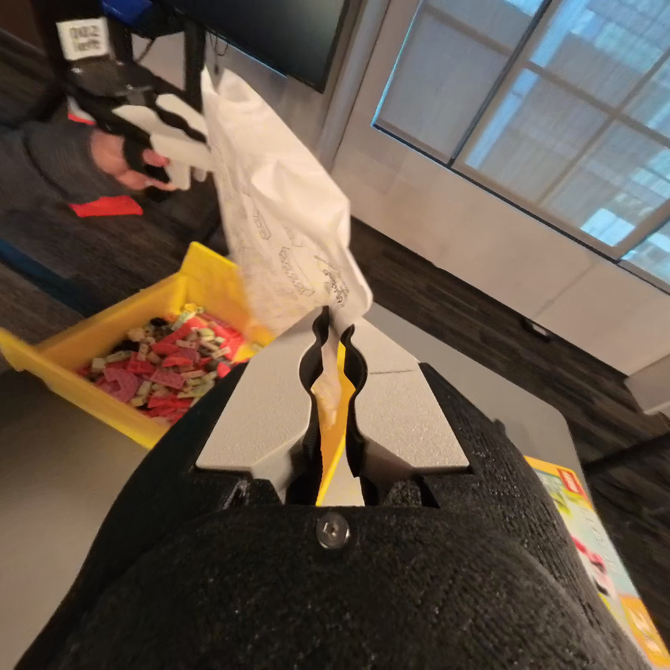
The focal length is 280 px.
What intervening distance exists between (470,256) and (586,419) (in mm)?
1521

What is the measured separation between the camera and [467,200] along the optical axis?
233.0 cm

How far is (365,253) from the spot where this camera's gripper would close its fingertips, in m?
2.31

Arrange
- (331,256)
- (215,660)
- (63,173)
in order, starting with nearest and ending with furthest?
(215,660), (331,256), (63,173)

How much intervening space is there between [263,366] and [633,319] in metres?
3.44

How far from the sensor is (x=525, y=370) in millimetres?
2078

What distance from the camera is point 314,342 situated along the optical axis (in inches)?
4.19

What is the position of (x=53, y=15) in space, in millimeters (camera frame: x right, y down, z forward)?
(-219, -249, 219)

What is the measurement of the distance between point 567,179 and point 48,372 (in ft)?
9.81

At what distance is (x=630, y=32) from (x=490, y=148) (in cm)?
83.2

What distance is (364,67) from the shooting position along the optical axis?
2.03 m

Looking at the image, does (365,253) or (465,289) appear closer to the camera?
(365,253)

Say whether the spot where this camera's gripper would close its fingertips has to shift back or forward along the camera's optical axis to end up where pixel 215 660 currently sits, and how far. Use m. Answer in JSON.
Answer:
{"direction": "back", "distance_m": 0.116}

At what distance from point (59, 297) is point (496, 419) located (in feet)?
4.94

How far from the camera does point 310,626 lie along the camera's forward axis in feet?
0.13

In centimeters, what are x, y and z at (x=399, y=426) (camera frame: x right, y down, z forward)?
(1.7, 2.4, 7.4)

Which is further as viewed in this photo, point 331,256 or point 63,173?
point 63,173

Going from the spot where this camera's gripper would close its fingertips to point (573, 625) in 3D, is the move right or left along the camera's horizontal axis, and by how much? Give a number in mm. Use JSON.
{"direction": "right", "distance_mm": 34}

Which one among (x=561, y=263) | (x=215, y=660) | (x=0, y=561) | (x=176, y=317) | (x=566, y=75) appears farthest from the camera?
(x=561, y=263)

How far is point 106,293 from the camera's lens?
1.17 metres

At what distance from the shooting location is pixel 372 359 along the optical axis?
0.10 metres

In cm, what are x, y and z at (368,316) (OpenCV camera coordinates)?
(6.9, -3.8, 57.5)

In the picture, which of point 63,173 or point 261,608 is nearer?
point 261,608

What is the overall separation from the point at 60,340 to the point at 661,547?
2430 mm

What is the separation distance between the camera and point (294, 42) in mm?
983

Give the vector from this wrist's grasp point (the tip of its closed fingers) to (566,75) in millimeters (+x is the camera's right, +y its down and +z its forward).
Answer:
(1513, -1687, 1686)

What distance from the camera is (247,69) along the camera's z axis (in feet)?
7.50
